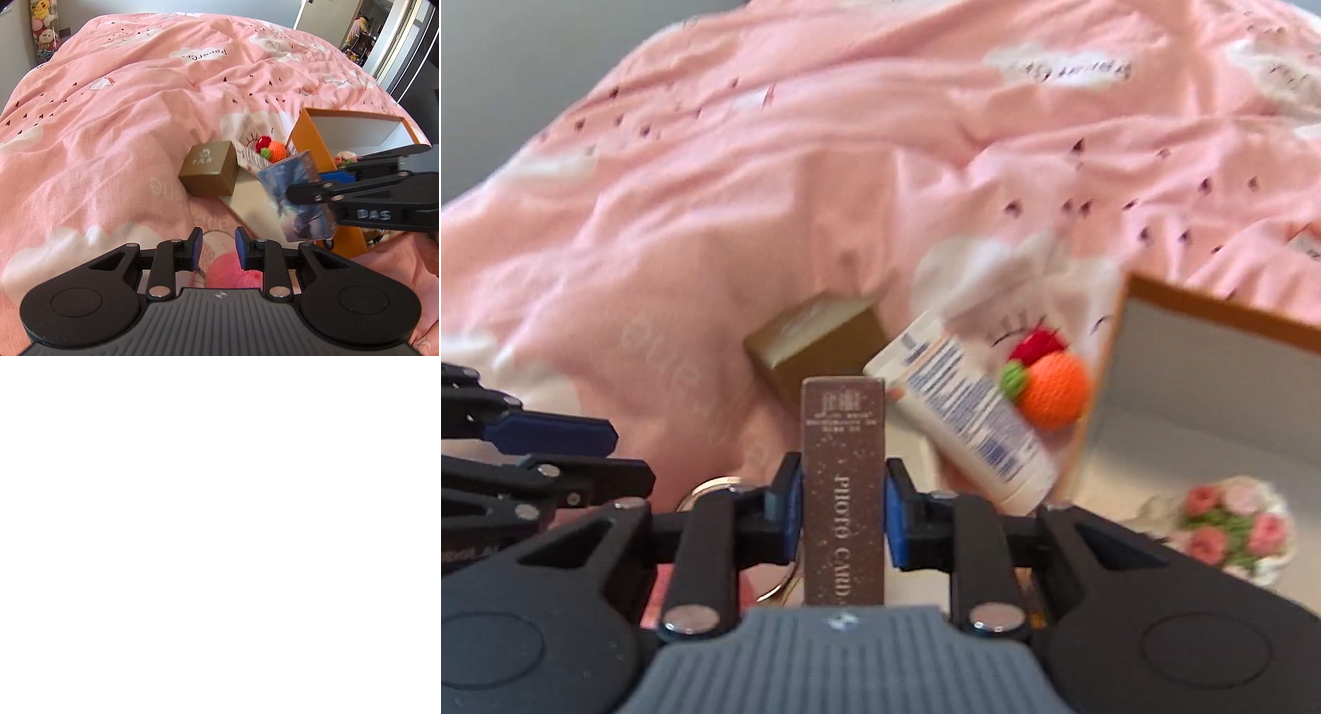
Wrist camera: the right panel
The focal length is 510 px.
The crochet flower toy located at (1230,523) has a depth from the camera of 6.7 inches.
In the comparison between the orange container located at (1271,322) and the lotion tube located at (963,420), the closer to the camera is the orange container.
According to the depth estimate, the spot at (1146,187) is 14.5 inches from the camera.
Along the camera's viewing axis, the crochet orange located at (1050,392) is 10.5 inches out.
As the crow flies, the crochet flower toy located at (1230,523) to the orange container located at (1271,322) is 3.3 inches.
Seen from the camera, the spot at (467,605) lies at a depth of 1.8 inches.
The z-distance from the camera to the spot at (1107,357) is 7.2 inches.
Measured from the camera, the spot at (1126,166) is 15.0 inches away.
